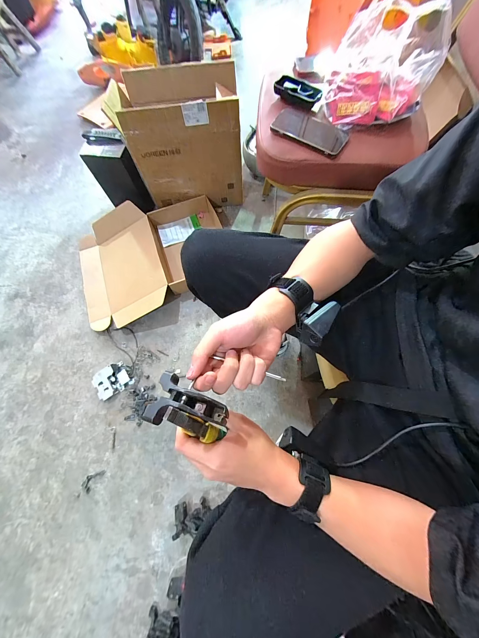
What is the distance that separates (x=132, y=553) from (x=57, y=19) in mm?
2651

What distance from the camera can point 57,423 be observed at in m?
0.767

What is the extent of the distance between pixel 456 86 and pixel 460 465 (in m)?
1.306

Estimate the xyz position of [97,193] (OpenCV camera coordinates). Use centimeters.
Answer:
(-67.5, -59.8, 110.9)

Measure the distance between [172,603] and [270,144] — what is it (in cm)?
115.0

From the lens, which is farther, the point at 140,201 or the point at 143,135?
the point at 140,201

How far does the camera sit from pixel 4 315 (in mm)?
903

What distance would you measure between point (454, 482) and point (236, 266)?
0.407 m

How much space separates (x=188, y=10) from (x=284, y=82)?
934 millimetres

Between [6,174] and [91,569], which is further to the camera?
[6,174]

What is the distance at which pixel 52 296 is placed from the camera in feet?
3.061

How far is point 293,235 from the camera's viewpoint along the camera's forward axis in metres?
1.009

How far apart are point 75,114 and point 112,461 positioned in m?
1.716

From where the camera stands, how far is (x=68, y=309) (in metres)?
0.910

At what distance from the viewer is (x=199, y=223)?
106.5 cm

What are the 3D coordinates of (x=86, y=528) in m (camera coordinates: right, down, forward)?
(-0.438, 0.603, 0.671)

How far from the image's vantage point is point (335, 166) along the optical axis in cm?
50.5

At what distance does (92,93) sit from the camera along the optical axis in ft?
3.963

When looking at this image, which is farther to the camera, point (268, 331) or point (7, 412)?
point (7, 412)

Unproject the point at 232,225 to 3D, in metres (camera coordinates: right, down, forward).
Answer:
(-0.030, -0.413, 1.036)

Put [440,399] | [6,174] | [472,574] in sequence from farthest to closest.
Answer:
[6,174] → [440,399] → [472,574]

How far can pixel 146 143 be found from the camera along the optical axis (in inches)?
29.57

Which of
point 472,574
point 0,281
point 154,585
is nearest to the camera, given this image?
point 472,574
